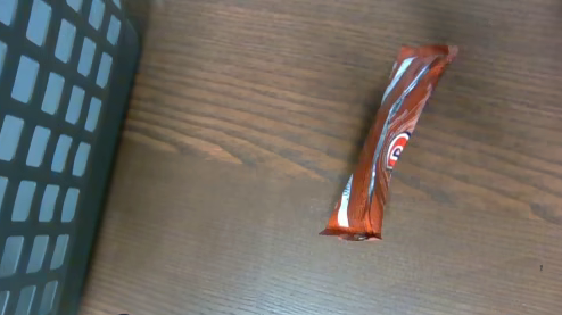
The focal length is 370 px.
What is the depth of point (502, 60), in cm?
30.9
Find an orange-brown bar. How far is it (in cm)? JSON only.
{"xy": [354, 222], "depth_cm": 26.8}
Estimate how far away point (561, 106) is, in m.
0.300
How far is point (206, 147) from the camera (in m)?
0.334
